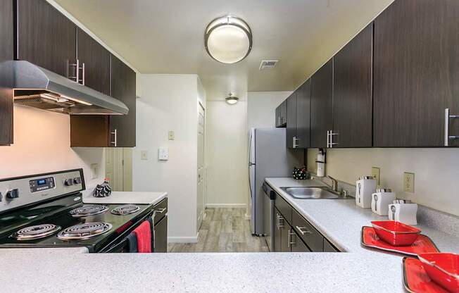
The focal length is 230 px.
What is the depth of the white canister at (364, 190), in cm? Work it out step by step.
Endpoints: (366, 175), (365, 208)
Actual size ≈ 24.1 cm
Apparent size = √((366 - 365)² + (208 - 175)²) = 33 px
Distance = focal length · actual size / apparent size = 230 · 24.1 / 33 = 168.0 cm
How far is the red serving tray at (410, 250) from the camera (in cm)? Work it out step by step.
Endpoints: (360, 238), (438, 249)
Actual size ≈ 35.1 cm
Apparent size = √((438 - 360)² + (249 - 238)²) = 79 px
Distance = focal length · actual size / apparent size = 230 · 35.1 / 79 = 102.2 cm
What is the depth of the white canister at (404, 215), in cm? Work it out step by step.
Endpoints: (388, 214), (417, 214)
Actual size ≈ 16.5 cm
Apparent size = 417 - 388 = 29 px
Distance = focal length · actual size / apparent size = 230 · 16.5 / 29 = 130.9 cm
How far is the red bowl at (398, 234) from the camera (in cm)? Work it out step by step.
Endpoints: (370, 222), (417, 238)
Actual size ≈ 21.7 cm
Apparent size = √((417 - 370)² + (238 - 222)²) = 50 px
Distance = focal length · actual size / apparent size = 230 · 21.7 / 50 = 99.8 cm
